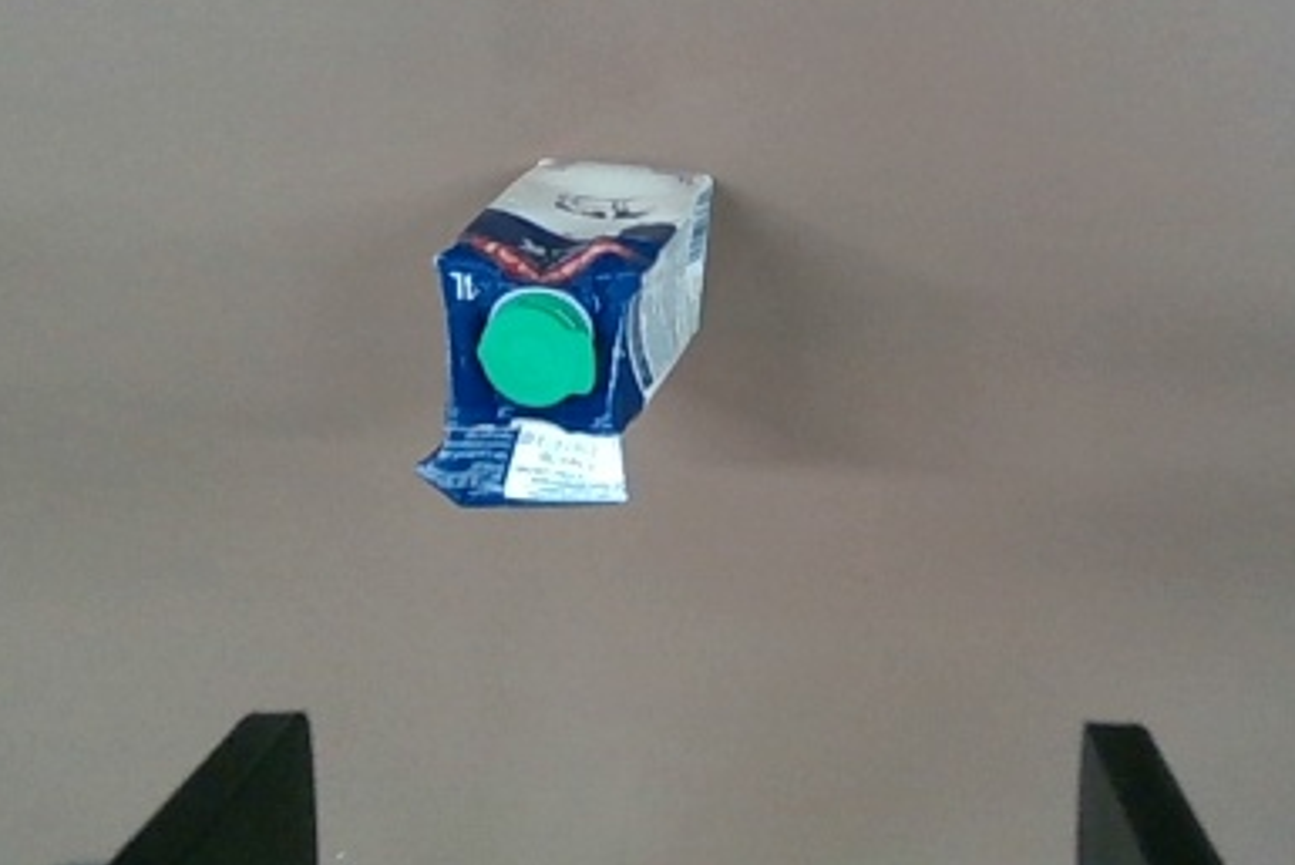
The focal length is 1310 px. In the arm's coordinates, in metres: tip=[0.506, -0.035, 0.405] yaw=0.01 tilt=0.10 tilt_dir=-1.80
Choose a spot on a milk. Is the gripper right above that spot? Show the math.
Milk: at (570, 351)
Spot straight below the gripper: (782, 220)
Gap right in the picture ~ -0.056 m
Gap up in the picture ~ -0.003 m
Picture right, in the arm's axes = (cos(yaw), sin(yaw)) = (cos(0.01), sin(0.01)) = (1.000, 0.010)
Picture up, in the arm's axes = (-sin(yaw), cos(yaw)) = (-0.010, 1.000)
Move = gap right * picture right + gap up * picture up = -0.056 * (1.000, 0.010) + (-0.003) * (-0.010, 1.000) = (-0.056, -0.004) m
Target = tip + move = (0.506, -0.035) + (-0.056, -0.004) = (0.450, -0.039) m
Length of the move = sqrt((-0.056)**2 + (-0.004)**2) = 0.056 m
Lined up (within 0.02 m)? 0.056 >= 0.02, so no
